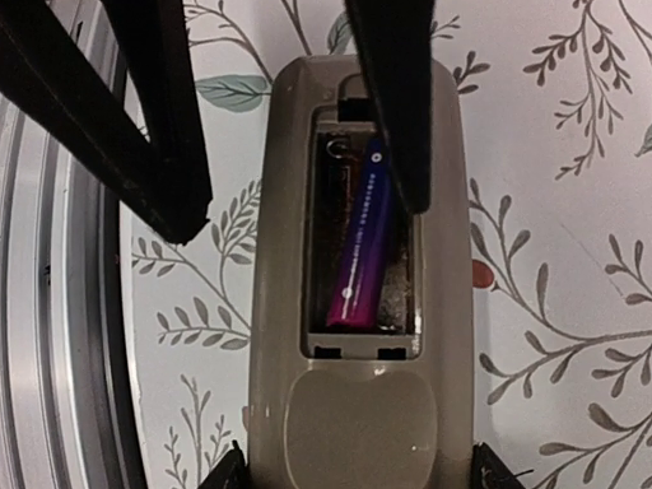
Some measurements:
Camera-to-spot at (490,134) range? I need it in centimeters. Leave out the unit.
11.2
For this image, determine the depth of the spot at (375,479). I need it in centimeters. Leave out the unit.
7.6
Depth of the spot at (559,106) from the viewer? I need it in centimeters. Leave out the unit.
10.9
How far away does the spot at (261,10) sit from the point where this was shot? I need it in centimeters. Leave out the unit.
14.4
